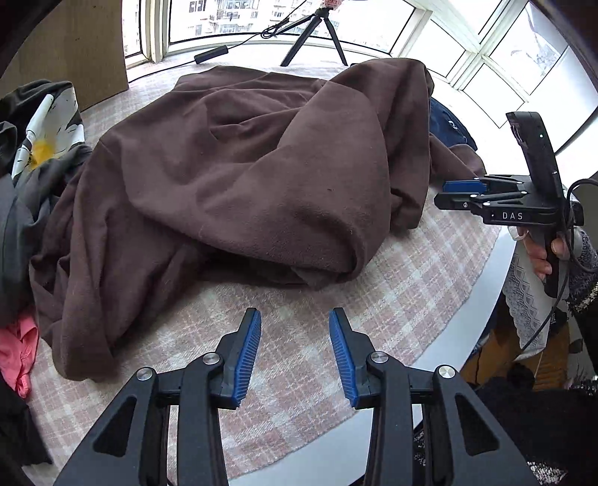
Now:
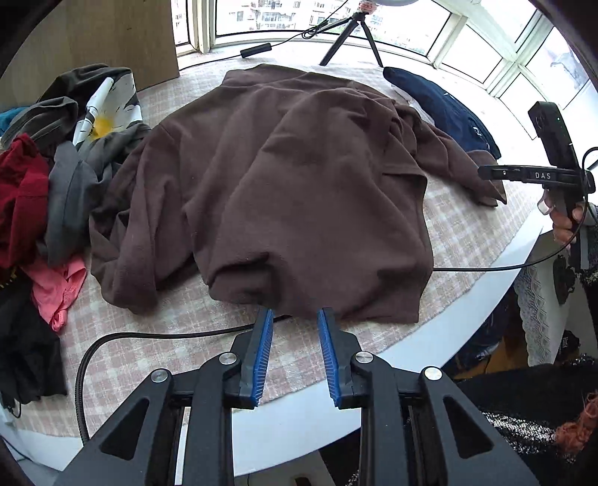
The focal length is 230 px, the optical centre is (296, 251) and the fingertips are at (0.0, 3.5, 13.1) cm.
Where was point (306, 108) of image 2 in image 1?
[267, 110]
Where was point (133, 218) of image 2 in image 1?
[73, 266]
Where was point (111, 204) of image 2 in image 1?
[51, 248]
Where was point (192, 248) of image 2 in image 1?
[145, 292]
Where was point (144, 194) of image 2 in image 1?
[82, 235]
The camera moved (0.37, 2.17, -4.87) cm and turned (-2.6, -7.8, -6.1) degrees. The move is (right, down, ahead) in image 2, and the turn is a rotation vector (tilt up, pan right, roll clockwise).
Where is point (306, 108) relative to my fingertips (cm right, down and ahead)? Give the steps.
In image 1: (267, 110)
Lens distortion: too large to triangulate
Depth ~ 22.9 cm
Right of the camera ~ 1.2 cm
Down from the camera ~ -16.6 cm
Offset = (right, down, depth) - fingertips = (1.2, -16.6, 22.9) - (0.0, 3.5, 13.1) = (1.2, -20.1, 9.8) cm
Would closing now pinch that exact spot? no
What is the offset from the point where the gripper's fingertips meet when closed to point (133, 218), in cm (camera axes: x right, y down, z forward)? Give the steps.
In image 1: (73, 266)
Lens distortion: too large to triangulate
Depth ~ 18.6 cm
Right of the camera ~ -16.3 cm
Down from the camera ~ -3.4 cm
Offset = (right, down, depth) - fingertips = (-16.3, -3.4, 18.6) - (0.0, 3.5, 13.1) = (-16.3, -6.9, 5.5) cm
Would closing now pinch that exact spot? no
